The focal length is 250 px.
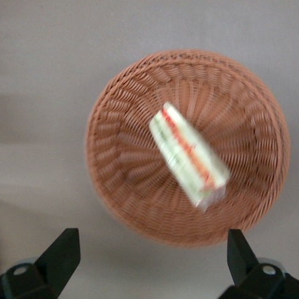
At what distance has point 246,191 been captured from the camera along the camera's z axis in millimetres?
379

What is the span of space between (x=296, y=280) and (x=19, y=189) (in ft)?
1.63

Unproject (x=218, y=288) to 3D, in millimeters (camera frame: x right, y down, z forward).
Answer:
(130, 263, 461)

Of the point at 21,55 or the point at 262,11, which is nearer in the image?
the point at 262,11

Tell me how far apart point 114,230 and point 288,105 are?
1.205 feet

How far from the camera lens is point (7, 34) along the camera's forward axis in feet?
1.39

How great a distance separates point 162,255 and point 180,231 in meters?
0.09

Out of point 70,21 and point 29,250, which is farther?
point 29,250

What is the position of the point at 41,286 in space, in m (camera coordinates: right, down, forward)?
(-0.039, 0.050, 0.095)

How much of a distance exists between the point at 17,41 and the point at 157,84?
0.776ft

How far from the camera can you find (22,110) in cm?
45.0

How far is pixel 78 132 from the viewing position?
0.44 m

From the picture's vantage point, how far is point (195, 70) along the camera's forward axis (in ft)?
1.12

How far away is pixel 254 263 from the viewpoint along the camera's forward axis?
10.8 centimetres

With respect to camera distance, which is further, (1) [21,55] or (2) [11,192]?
(2) [11,192]

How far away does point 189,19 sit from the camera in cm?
36.0

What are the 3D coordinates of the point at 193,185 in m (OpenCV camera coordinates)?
(0.053, 0.042, 0.294)

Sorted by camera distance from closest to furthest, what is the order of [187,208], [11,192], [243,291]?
1. [243,291]
2. [187,208]
3. [11,192]

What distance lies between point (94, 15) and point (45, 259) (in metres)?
0.37

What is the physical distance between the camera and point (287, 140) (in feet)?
1.04

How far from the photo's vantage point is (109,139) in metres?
0.40

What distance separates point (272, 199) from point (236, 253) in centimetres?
26.0

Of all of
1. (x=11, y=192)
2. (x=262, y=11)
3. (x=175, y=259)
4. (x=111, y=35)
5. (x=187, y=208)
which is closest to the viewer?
(x=262, y=11)
